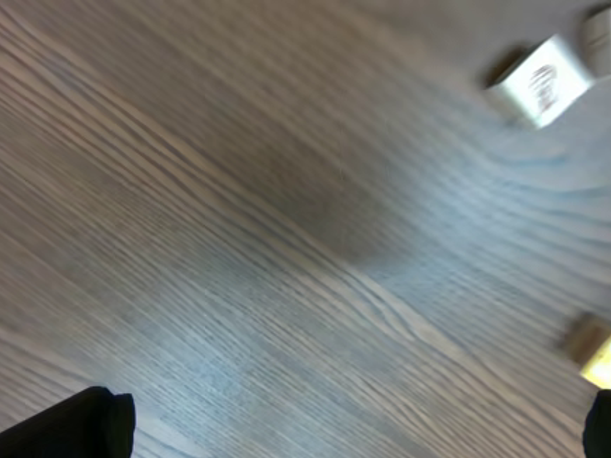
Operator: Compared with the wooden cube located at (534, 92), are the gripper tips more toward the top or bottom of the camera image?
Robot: Bottom
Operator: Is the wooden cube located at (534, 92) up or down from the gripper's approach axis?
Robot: up
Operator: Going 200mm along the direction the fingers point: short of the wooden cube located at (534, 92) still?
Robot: No
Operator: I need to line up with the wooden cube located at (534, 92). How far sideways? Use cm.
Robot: right by 9.2
